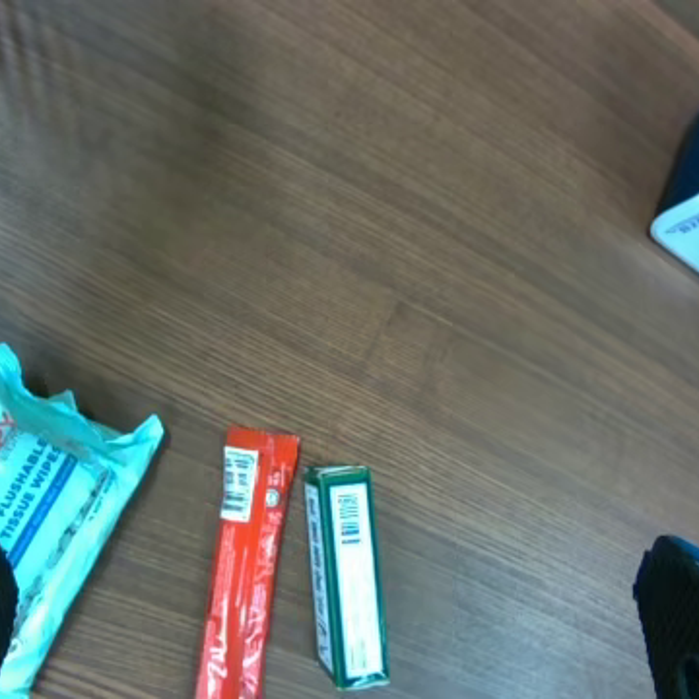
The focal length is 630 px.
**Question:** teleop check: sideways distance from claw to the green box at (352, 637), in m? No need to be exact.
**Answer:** right 0.01 m

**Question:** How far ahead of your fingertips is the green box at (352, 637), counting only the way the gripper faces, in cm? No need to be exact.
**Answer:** about 12 cm

